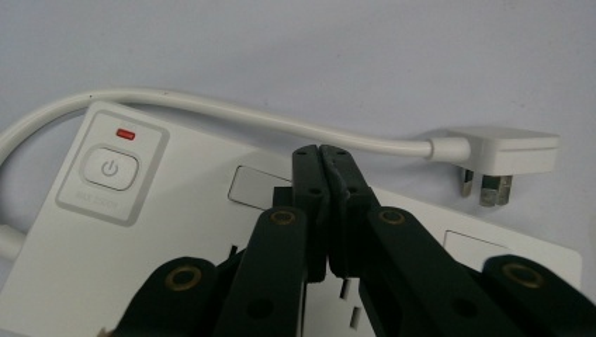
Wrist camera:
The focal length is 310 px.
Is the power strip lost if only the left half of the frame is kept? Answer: no
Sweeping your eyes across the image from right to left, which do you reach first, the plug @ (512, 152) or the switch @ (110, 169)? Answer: the plug
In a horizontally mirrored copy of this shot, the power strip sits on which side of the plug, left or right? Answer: right
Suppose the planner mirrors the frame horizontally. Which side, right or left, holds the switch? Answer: right
